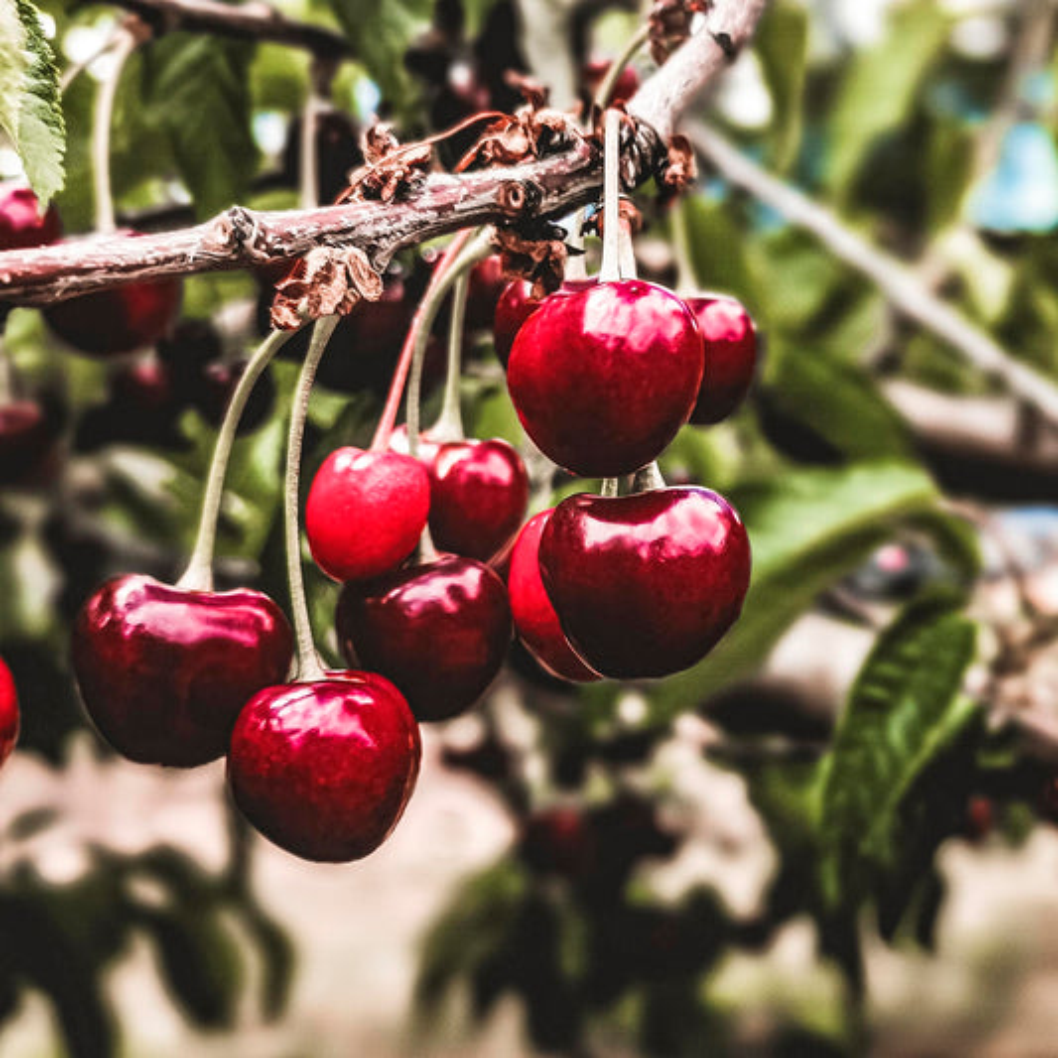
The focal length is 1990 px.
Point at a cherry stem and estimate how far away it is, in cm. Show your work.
Pixel: (292, 503)
Opposite edges: (300, 681), (316, 320)
Size in pixels = sqrt((316 - 300)^2 + (681 - 320)^2) = 361 px
True size: about 4.3 cm
Depth = focal length * true size / size in pixels = 1990 * 4.3 / 361 = 23.7 cm
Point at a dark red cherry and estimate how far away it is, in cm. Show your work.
Pixel: (175, 665)
Opposite edges: (78, 683), (292, 642)
Size in pixels = sqrt((292 - 78)^2 + (683 - 642)^2) = 218 px
True size: about 2.6 cm
Depth = focal length * true size / size in pixels = 1990 * 2.6 / 218 = 23.7 cm
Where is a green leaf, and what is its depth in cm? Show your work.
Pixel: (892, 743)
Opposite edges: (832, 906), (947, 600)
Size in pixels = sqrt((947 - 832)^2 + (906 - 600)^2) = 327 px
True size: about 5.5 cm
Depth = focal length * true size / size in pixels = 1990 * 5.5 / 327 = 33.5 cm
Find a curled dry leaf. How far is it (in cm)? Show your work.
Pixel: (324, 286)
Opposite edges: (272, 310), (370, 264)
Size in pixels = sqrt((370 - 272)^2 + (310 - 264)^2) = 108 px
True size: about 1.1 cm
Depth = focal length * true size / size in pixels = 1990 * 1.1 / 108 = 20.3 cm
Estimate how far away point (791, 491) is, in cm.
36.6
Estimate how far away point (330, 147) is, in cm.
34.8
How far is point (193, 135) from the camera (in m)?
0.342
